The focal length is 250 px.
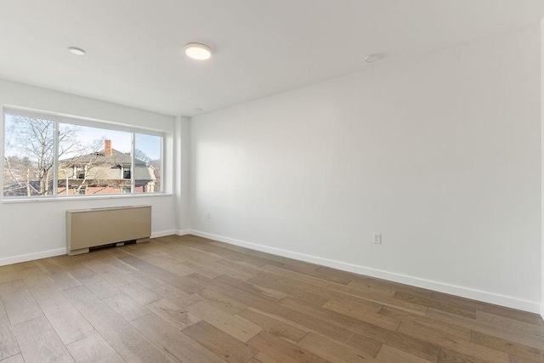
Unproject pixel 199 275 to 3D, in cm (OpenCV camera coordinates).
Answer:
(-86, 112, 295)

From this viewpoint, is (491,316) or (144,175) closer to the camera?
(491,316)

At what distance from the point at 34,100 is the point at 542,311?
6149 millimetres

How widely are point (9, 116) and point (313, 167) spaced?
14.0 feet

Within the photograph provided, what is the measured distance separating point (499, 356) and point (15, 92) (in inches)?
226

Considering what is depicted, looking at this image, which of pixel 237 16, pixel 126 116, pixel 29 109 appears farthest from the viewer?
pixel 126 116

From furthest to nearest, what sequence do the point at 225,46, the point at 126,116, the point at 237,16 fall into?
the point at 126,116 > the point at 225,46 > the point at 237,16

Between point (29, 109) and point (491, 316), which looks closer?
point (491, 316)

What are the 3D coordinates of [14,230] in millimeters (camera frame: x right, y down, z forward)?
(-3510, 671, 3383)

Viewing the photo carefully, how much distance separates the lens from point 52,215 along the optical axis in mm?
3701

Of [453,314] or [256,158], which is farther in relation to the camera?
[256,158]

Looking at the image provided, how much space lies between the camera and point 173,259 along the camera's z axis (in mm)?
3521

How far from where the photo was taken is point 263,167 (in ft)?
13.0

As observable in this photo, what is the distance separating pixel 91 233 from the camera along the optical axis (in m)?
3.88

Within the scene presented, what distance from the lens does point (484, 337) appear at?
1.80 m

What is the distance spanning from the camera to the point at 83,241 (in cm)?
380

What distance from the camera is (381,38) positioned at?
2.30 m

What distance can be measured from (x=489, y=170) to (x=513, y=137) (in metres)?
0.33

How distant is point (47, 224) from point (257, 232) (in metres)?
3.09

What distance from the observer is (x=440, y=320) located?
79.6 inches

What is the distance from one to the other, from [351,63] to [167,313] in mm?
3102

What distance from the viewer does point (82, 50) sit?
2494mm

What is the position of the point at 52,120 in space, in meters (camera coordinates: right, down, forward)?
(-3.37, -0.94, 3.82)
